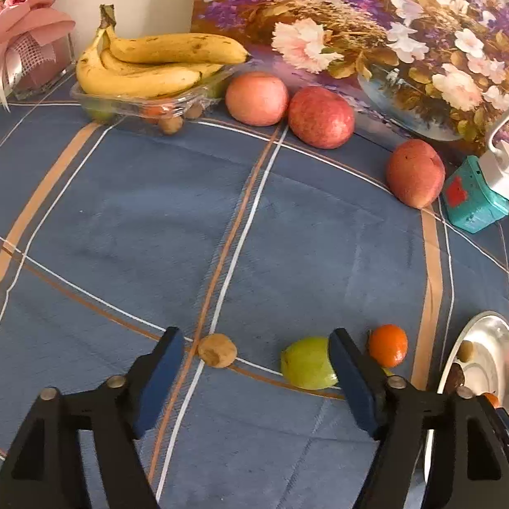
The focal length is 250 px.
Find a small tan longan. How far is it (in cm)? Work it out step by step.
Pixel: (216, 349)
Edge pixels: (216, 333), (216, 368)
Apparent size = 368 − 333 = 35 px
True size ≈ 2.4 cm
Depth = focal length × true size ÷ apparent size = 250 × 2.4 ÷ 35 = 17.1 cm
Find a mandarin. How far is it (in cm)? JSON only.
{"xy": [388, 345], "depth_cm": 17.1}
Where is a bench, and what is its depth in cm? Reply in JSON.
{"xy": [126, 228], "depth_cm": 19.8}
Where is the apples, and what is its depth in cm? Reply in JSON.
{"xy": [257, 98], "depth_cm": 22.7}
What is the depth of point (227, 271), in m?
0.199
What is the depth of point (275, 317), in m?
0.192
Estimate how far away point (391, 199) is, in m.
0.254
